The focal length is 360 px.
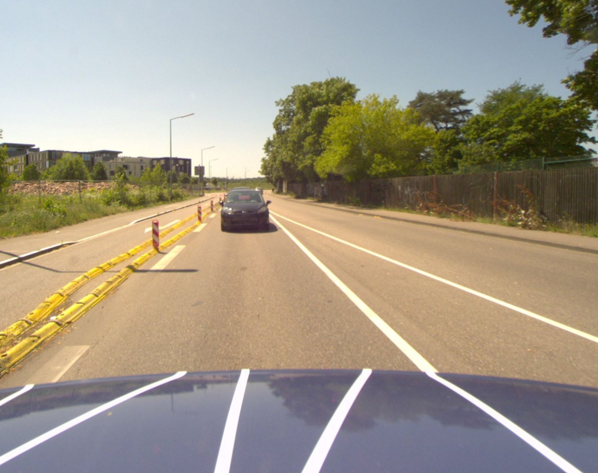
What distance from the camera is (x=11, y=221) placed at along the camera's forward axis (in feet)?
44.7

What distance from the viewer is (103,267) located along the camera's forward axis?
289 inches

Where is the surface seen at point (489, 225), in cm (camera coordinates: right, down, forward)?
(730, -54, 1553)

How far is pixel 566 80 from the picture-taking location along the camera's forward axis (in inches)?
725

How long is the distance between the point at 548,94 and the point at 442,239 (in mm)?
69044

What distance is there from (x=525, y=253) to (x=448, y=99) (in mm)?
72532

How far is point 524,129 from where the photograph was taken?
60.8 m

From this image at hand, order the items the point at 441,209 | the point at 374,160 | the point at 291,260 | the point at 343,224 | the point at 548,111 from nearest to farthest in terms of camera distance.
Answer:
the point at 291,260, the point at 343,224, the point at 441,209, the point at 374,160, the point at 548,111

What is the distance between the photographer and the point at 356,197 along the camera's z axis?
2949cm

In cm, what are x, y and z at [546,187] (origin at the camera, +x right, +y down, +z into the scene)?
(827, -177, 1361)

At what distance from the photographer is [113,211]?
18655mm

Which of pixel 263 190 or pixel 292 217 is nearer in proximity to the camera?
pixel 292 217

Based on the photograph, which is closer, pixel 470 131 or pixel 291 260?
pixel 291 260

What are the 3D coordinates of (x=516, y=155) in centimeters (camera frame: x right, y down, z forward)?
(3428, -1351, 6270)

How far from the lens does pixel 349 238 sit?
11.9 meters

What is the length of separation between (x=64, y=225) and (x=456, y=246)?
13874 millimetres

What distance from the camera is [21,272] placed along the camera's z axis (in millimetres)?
6733

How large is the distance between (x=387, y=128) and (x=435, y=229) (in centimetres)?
1365

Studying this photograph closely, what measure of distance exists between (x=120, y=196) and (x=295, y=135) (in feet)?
61.3

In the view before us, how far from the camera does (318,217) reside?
1958 cm

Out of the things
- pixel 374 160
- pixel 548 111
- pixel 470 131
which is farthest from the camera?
pixel 470 131

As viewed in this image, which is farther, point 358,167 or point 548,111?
point 548,111

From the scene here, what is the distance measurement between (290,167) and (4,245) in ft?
121
